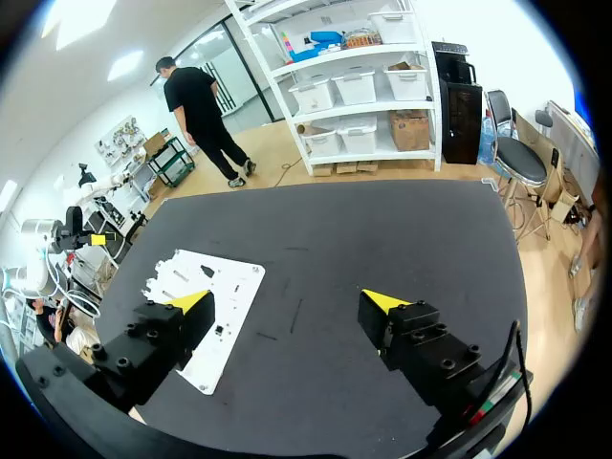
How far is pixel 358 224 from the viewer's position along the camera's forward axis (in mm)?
347

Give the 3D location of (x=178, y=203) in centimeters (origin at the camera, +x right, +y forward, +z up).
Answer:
(-47.0, 72.2, 8.2)

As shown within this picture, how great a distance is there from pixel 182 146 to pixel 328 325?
3596 mm

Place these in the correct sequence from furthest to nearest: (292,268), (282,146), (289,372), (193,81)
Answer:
(282,146) → (193,81) → (292,268) → (289,372)

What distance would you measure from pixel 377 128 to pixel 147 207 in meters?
3.613

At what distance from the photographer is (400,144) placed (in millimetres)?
1261

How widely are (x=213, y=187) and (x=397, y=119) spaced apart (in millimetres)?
1967

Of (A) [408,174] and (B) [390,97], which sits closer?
(B) [390,97]

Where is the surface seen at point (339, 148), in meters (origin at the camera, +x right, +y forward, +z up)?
(0.360, 1.506, 0.594)

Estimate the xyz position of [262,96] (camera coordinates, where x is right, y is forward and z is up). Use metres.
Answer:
(-0.518, 2.775, 2.057)

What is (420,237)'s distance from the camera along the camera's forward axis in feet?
0.915

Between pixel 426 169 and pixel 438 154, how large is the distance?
0.165m

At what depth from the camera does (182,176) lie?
277.6 centimetres

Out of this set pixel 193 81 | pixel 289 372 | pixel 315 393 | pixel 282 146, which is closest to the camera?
pixel 315 393

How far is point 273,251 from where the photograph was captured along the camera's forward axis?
37.7 cm

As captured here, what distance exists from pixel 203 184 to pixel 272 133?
47.25 inches

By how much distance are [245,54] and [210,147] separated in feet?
6.861

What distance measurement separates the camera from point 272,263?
1.177 ft

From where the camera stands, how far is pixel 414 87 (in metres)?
0.888

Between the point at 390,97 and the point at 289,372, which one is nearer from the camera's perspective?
the point at 289,372

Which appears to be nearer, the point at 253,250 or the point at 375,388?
the point at 375,388

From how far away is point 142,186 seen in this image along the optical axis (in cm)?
292.3

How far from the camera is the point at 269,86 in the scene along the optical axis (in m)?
2.670
